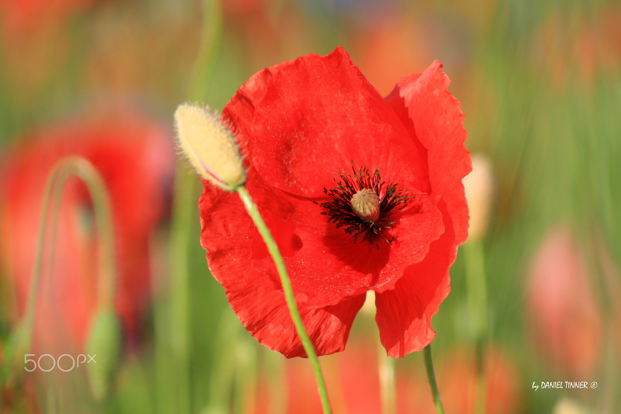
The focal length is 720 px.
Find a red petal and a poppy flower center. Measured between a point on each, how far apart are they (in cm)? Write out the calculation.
Red petal: at (445, 182), depth: about 14.6 cm
Poppy flower center: at (365, 204), depth: about 17.2 cm
Difference across the image: about 1.5 cm
Depth difference = 17.2 - 14.6 = 2.6 cm
Total distance = sqrt(difference across the image^2 + depth difference^2) = sqrt(1.5^2 + 2.6^2) = 3.0 cm
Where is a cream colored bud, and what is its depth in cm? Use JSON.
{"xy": [210, 146], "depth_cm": 13.1}
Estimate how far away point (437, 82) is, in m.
0.148
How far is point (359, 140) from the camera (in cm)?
17.6
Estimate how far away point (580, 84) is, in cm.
21.0
